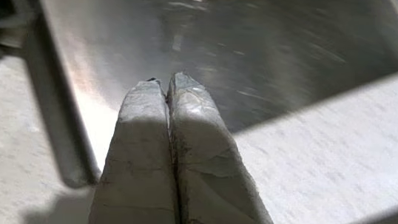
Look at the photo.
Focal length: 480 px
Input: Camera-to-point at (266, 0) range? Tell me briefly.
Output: Somewhere near 0.71 meters.
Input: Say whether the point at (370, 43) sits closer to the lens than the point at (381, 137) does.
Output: No
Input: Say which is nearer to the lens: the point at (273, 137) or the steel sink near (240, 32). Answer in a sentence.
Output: I'd say the point at (273, 137).
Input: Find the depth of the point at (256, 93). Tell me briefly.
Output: Roughly 0.67 meters from the viewpoint.
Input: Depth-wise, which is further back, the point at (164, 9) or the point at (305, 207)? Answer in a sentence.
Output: The point at (164, 9), it's more distant.
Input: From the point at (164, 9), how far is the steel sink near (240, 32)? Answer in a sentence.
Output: My estimate is 0.11 meters.
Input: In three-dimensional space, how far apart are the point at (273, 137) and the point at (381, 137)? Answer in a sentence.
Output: I'd say 0.09 meters.
